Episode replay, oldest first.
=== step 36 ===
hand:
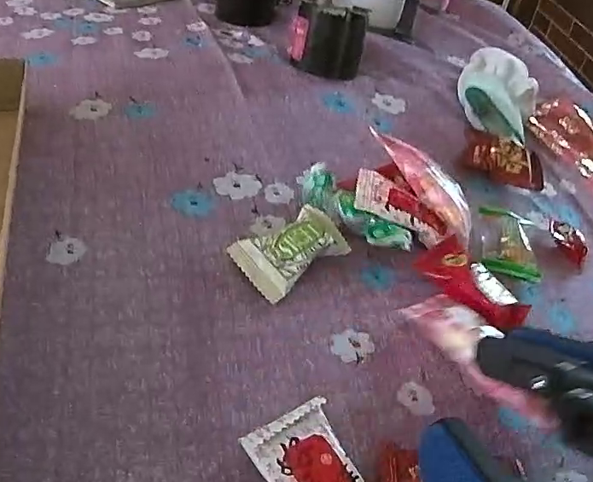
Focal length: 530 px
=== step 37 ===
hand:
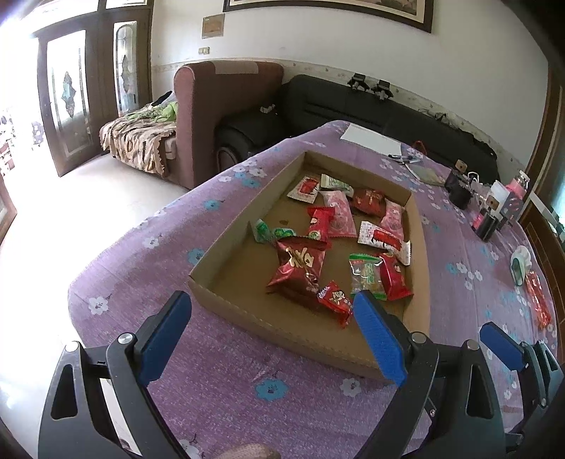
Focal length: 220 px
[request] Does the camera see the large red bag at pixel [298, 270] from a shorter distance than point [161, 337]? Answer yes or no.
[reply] No.
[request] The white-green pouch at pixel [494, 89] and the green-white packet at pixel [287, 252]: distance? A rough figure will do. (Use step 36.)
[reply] 0.25 meters.
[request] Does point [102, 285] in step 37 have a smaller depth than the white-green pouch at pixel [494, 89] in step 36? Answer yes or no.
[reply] Yes.
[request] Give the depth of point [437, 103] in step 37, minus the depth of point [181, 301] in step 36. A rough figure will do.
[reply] 0.84 meters.
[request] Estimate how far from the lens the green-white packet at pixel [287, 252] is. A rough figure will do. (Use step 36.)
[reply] 0.25 meters.
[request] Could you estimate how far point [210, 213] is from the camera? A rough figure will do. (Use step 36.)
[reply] 0.27 meters.
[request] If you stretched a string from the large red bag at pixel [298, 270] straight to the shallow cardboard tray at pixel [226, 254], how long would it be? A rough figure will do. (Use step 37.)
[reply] 0.07 meters.
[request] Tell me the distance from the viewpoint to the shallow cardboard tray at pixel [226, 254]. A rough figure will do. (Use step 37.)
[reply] 0.21 meters.
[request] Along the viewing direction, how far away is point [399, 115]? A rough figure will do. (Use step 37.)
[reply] 1.17 meters.
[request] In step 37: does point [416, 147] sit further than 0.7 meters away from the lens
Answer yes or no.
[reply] Yes.
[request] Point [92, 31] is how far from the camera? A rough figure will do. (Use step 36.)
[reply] 0.40 meters.
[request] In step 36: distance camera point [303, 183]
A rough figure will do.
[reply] 0.31 meters.
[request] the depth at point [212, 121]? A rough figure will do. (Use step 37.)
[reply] 1.21 meters.
